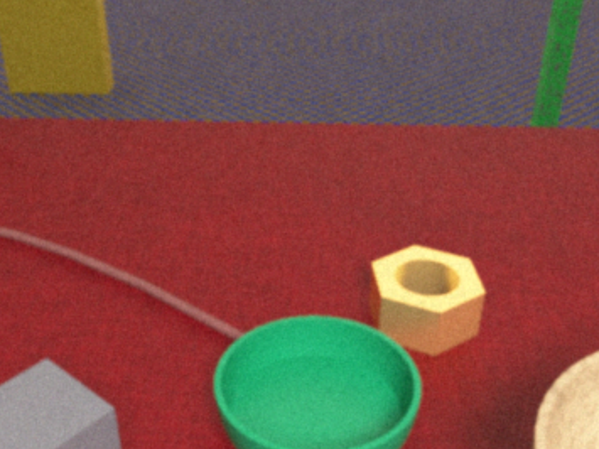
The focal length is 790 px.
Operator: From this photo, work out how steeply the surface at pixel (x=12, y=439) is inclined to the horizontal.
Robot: Around 0°.
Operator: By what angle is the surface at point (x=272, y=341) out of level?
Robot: Around 82°.
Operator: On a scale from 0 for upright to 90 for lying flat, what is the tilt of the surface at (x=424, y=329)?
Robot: Around 0°.
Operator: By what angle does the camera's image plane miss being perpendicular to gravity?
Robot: Around 59°.
